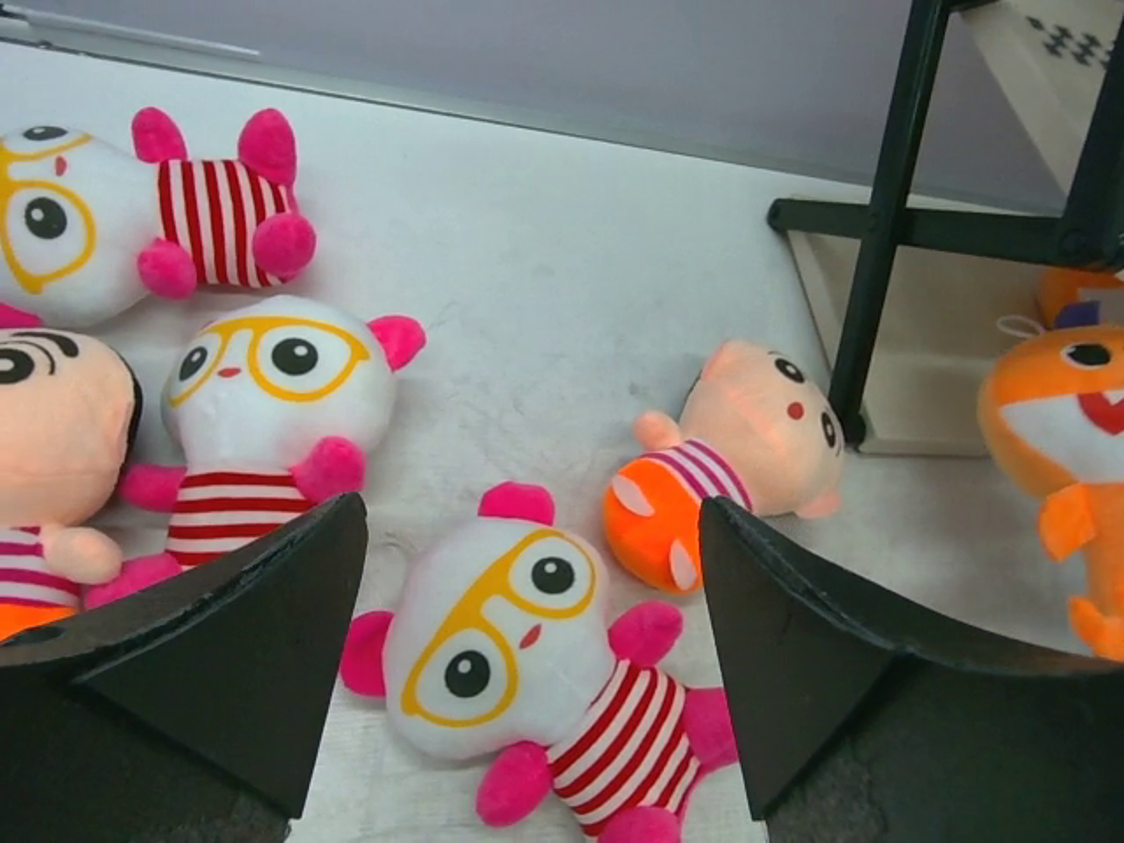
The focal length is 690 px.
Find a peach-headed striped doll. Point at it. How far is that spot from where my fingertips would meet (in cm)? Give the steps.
Where the fingertips would meet: at (535, 508), depth ≈ 14.9 cm
Peach-headed striped doll: at (756, 439), depth ≈ 39.6 cm
Ahead = object depth - fingertip depth = 39.6 - 14.9 = 24.7 cm
Right of the fingertips ≈ 11.8 cm
Down from the fingertips ≈ -1.1 cm
Distance = √(ahead² + right² + down²) = √(24.7² + 11.8² + (-1.1)²) = 27.4 cm
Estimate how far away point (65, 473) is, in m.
0.30
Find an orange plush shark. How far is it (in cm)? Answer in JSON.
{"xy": [1051, 396], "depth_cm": 37.9}
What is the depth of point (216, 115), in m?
0.51
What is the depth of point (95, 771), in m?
0.06
